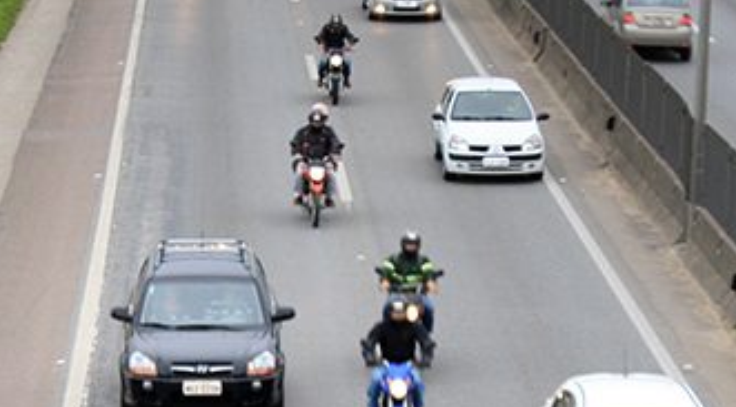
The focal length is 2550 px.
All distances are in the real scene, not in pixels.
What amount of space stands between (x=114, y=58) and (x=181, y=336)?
2815 centimetres

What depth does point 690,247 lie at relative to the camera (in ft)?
112

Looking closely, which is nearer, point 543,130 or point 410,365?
point 410,365

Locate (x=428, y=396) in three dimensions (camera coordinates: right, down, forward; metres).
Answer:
(0.64, 2.06, 27.20)

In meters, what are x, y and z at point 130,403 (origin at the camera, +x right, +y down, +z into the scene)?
(-2.35, 1.98, 25.07)

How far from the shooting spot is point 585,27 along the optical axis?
47175 millimetres

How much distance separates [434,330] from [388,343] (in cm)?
617

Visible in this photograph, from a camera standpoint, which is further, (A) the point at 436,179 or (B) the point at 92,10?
(B) the point at 92,10

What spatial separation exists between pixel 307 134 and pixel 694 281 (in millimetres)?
6342

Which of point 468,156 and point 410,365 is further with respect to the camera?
point 468,156

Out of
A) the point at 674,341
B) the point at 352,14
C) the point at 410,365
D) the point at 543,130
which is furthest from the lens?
the point at 352,14

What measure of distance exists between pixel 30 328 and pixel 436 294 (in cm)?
526

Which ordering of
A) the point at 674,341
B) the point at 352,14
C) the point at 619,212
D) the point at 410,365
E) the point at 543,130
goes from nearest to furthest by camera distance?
the point at 410,365 → the point at 674,341 → the point at 619,212 → the point at 543,130 → the point at 352,14

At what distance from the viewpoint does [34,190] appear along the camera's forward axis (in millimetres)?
39063

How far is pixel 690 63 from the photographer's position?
53149mm

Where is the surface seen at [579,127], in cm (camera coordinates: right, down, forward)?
(371, -133, 4494)

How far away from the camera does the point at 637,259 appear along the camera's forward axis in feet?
113

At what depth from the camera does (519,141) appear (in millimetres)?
39854

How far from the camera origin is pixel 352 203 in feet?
126

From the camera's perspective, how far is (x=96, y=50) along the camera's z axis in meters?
54.1

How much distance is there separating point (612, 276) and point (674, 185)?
11.3 feet

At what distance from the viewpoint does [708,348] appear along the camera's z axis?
96.8 feet

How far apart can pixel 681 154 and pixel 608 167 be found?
489 centimetres
